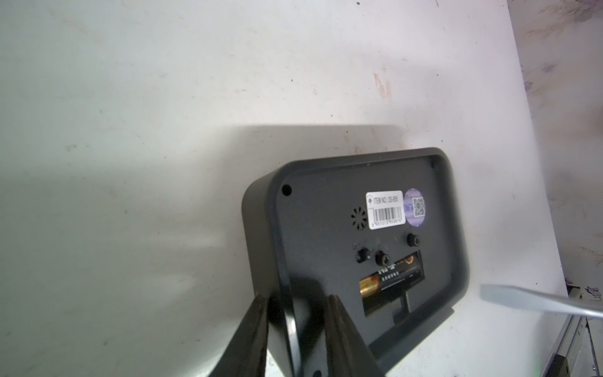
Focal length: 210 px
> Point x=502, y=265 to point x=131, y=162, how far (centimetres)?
approx. 39.9cm
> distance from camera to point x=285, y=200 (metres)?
approx. 0.092m
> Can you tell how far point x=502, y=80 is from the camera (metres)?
approx. 0.353m
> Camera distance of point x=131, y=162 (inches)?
approx. 3.7in
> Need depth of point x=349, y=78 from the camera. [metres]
approx. 0.166m
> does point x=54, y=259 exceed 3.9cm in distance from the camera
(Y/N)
Y
